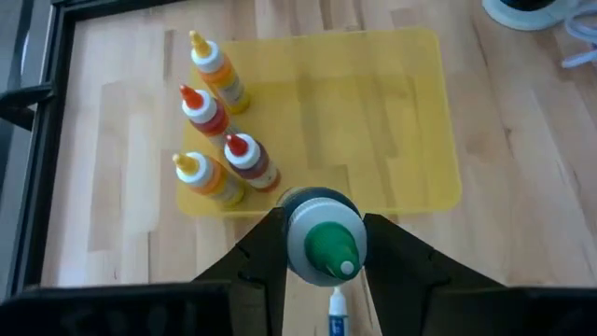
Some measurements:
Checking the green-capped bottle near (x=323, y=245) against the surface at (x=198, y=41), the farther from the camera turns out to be the surface at (x=198, y=41).
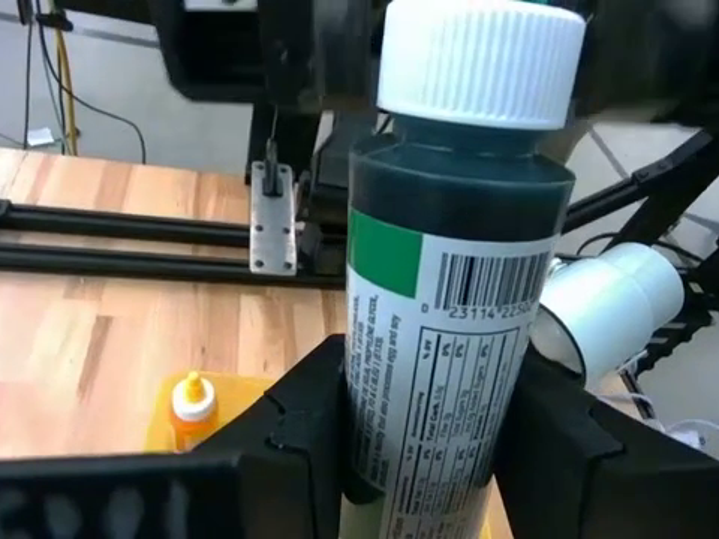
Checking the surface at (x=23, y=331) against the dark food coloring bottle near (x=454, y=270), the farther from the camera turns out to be the surface at (x=23, y=331).
